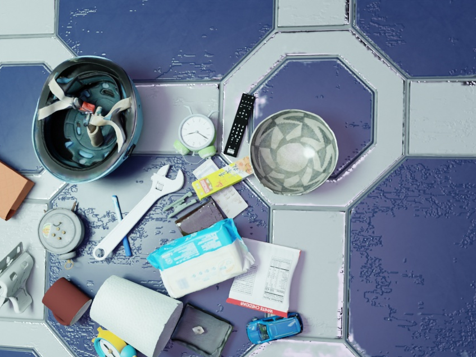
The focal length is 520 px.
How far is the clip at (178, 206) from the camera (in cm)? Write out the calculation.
Opposite edges: (163, 211), (193, 191)
Actual size across the view ≈ 7.9 cm
Apparent size = √((193 - 163)² + (211 - 191)²) = 36 px
Depth = focal length · actual size / apparent size = 520 · 7.9 / 36 = 114.1 cm
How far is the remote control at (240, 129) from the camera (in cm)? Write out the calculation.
Opposite edges: (250, 94), (229, 156)
Actual size across the view ≈ 14.2 cm
Apparent size = √((250 - 229)² + (156 - 94)²) = 65 px
Depth = focal length · actual size / apparent size = 520 · 14.2 / 65 = 113.6 cm
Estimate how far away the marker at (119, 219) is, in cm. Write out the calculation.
Opposite edges: (114, 195), (128, 256)
Actual size across the view ≈ 14.2 cm
Apparent size = √((128 - 114)² + (256 - 195)²) = 63 px
Depth = focal length · actual size / apparent size = 520 · 14.2 / 63 = 117.2 cm
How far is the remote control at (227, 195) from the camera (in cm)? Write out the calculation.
Opposite edges: (200, 164), (239, 214)
Actual size across the view ≈ 13.7 cm
Apparent size = √((239 - 200)² + (214 - 164)²) = 63 px
Depth = focal length · actual size / apparent size = 520 · 13.7 / 63 = 113.1 cm
